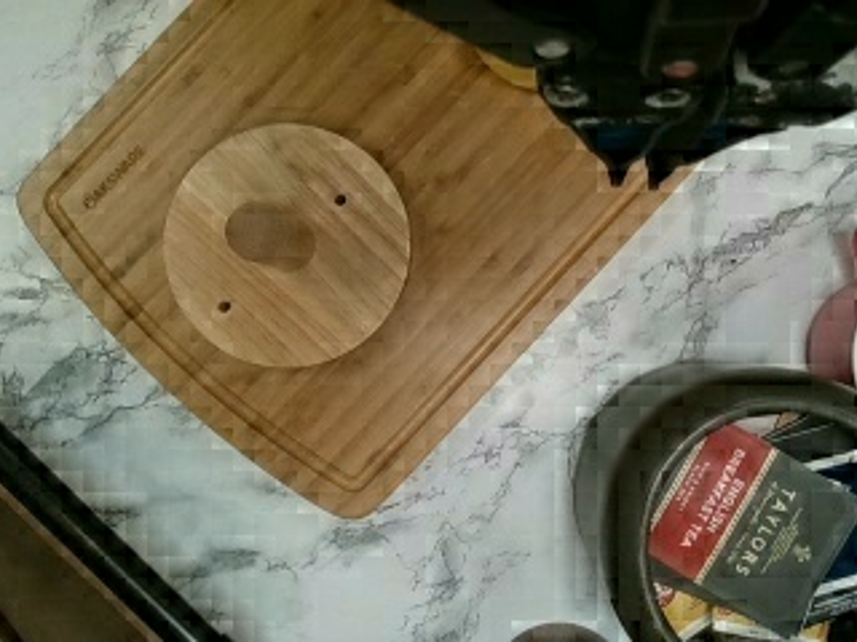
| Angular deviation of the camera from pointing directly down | 4 deg |
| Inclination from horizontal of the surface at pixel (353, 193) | 1 deg |
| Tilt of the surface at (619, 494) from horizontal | 56 deg |
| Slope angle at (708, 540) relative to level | 3 deg |
